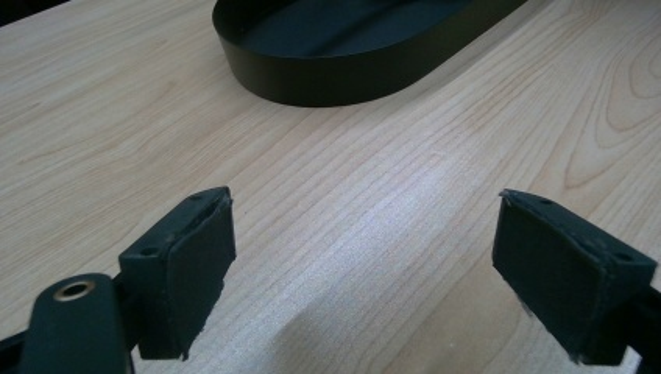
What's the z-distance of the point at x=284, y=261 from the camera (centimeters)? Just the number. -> 13.4
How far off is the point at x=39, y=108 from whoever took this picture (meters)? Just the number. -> 0.223
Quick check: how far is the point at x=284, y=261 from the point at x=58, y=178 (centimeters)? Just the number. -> 13.8
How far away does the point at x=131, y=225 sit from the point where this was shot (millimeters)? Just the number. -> 154
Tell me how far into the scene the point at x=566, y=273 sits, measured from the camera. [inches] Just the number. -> 2.7
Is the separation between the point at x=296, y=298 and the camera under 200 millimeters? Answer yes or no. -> yes
